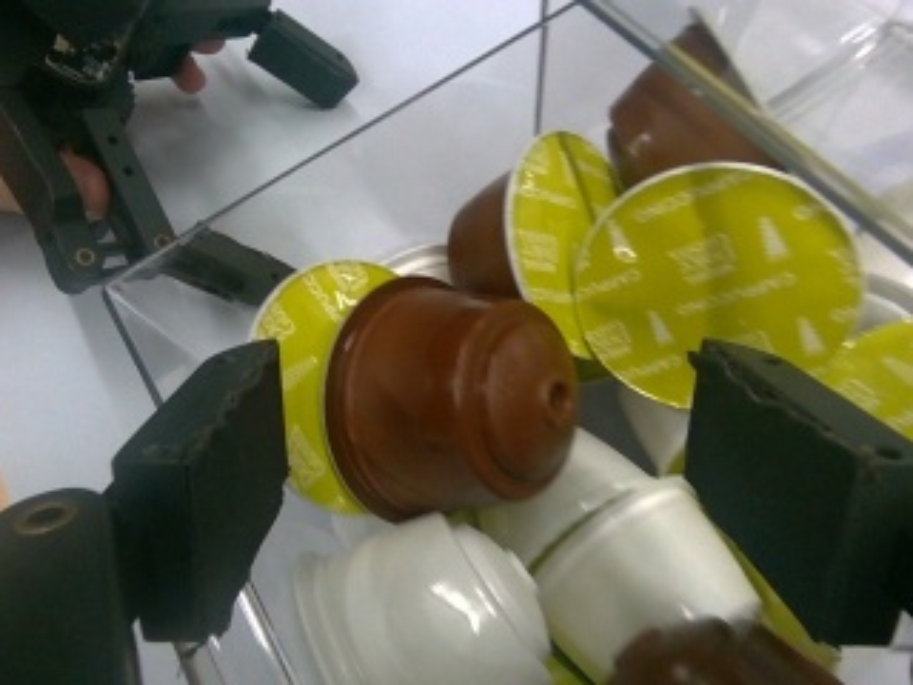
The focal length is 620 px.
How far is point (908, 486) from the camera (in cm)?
6.3
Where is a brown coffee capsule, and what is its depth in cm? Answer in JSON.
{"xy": [452, 378], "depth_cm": 10.4}
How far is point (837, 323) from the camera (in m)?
0.116
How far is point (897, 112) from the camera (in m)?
0.237
